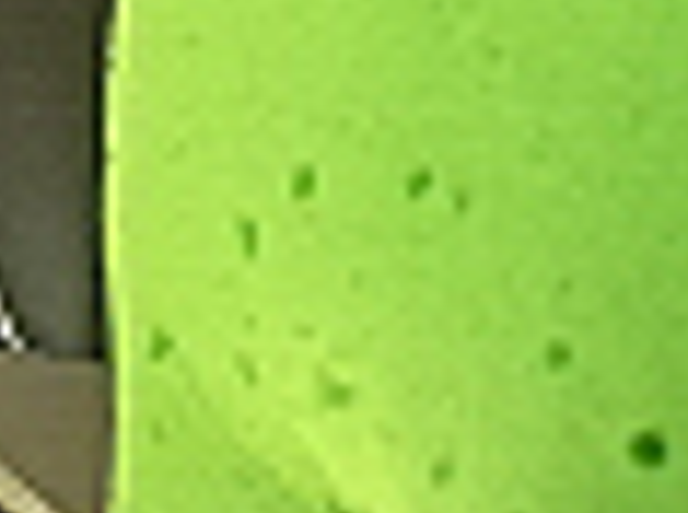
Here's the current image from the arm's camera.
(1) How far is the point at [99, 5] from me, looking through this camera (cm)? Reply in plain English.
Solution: Along the camera's viewing axis, the point at [99, 5] is 41.2 cm out.
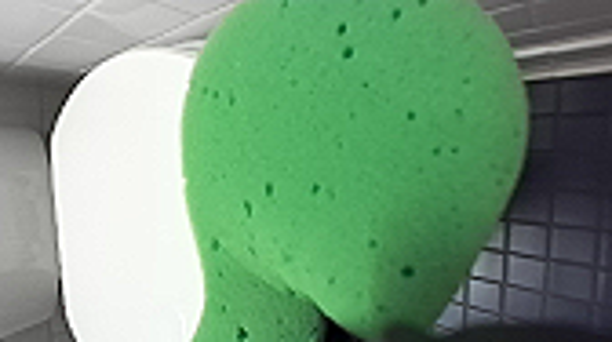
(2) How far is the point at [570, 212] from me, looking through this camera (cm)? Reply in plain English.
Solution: Along the camera's viewing axis, the point at [570, 212] is 42.7 cm out.
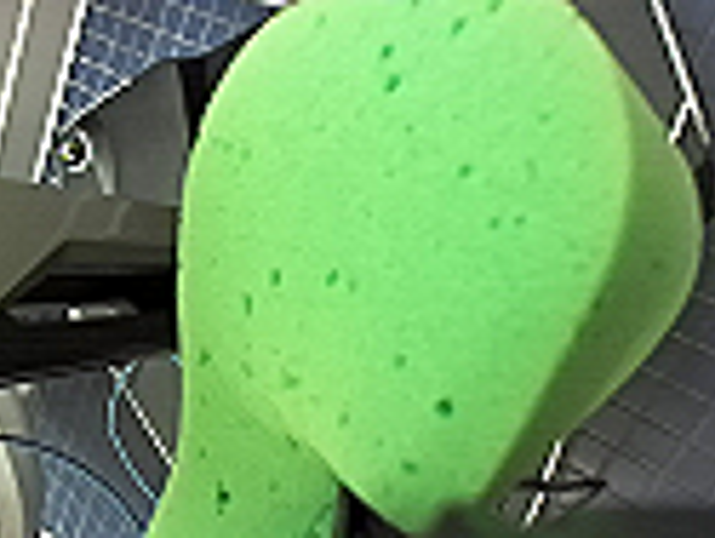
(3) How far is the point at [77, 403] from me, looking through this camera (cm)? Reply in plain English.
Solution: Along the camera's viewing axis, the point at [77, 403] is 100.1 cm out.
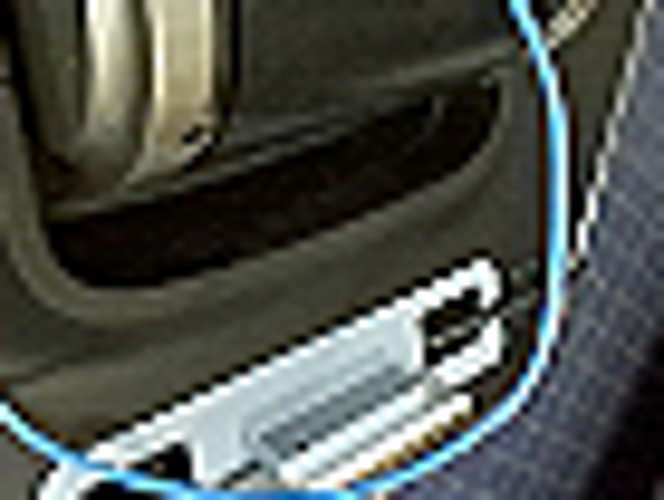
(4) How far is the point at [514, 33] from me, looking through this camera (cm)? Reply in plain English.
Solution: Along the camera's viewing axis, the point at [514, 33] is 27.0 cm out.
